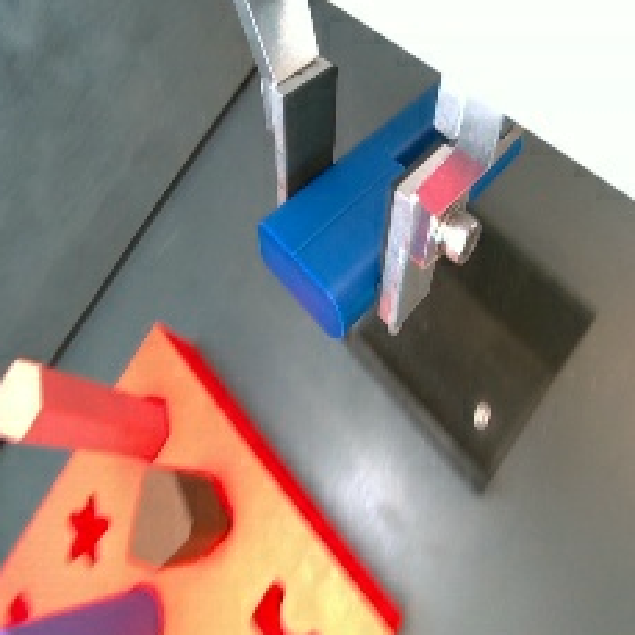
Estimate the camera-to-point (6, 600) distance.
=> 314mm.
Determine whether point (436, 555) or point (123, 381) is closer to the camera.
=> Point (436, 555).
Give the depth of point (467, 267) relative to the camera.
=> 301mm.
